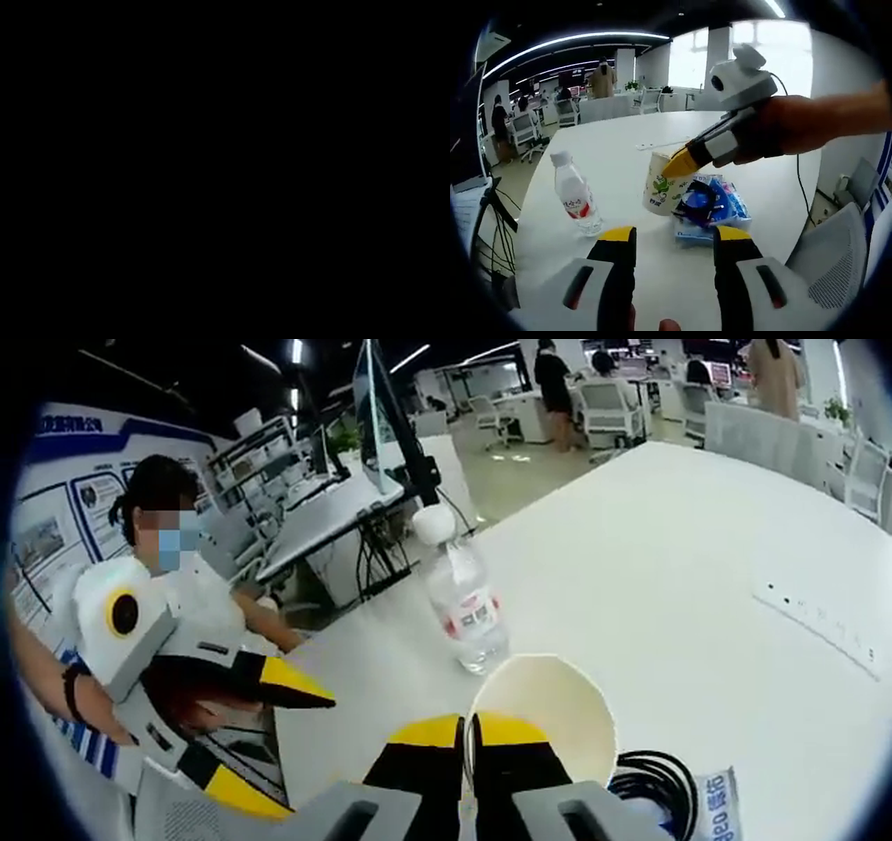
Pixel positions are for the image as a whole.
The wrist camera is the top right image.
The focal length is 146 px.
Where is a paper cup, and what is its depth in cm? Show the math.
Location: (659, 193)
Edge pixels: (647, 176), (680, 196)
Size in the image = √((680 − 647)² + (196 − 176)²) = 39 px
Physical size ≈ 5.6 cm
Distance = focal length × physical size / size in the image = 146 × 5.6 / 39 = 21.0 cm
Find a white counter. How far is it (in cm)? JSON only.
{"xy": [616, 151], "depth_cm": 52.5}
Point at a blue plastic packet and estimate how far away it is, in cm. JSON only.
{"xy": [722, 207], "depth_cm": 28.9}
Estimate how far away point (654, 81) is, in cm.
494.0
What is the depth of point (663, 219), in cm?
28.5
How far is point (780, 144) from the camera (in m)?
0.138
